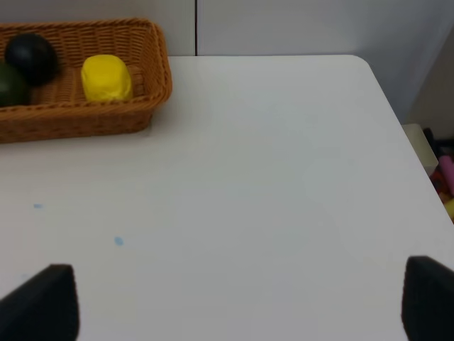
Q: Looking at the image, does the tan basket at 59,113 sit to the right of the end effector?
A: no
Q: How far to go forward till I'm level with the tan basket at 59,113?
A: Around 35.9cm to go.
